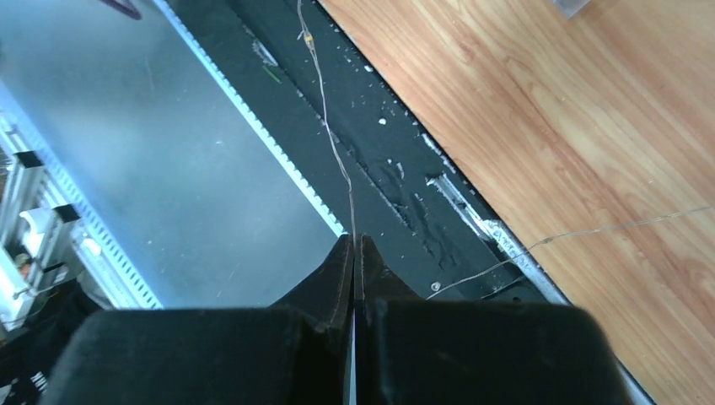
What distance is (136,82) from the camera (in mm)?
428

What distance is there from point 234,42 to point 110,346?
36.4 centimetres

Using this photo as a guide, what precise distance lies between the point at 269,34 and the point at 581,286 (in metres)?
0.33

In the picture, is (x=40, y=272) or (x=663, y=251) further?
(x=40, y=272)

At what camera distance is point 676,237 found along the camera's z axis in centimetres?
23.1

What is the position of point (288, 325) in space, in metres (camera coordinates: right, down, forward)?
(-0.007, 0.013, 0.037)

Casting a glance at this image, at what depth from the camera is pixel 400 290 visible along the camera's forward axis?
0.283 ft

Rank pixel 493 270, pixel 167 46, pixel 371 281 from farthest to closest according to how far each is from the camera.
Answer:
pixel 167 46 → pixel 493 270 → pixel 371 281

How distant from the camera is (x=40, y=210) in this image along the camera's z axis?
62.9 centimetres

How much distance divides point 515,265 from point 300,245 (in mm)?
205

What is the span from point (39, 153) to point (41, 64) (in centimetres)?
15.5

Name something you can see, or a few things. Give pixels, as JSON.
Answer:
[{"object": "thin wire", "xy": [335, 152]}]

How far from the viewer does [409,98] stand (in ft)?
0.94

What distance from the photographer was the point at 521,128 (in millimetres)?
256

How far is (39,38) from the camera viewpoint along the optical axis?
498mm

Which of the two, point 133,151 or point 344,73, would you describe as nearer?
point 344,73

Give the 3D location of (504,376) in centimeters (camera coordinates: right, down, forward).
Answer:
(1.3, 1.5, 3.0)

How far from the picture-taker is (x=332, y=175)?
1.095 feet
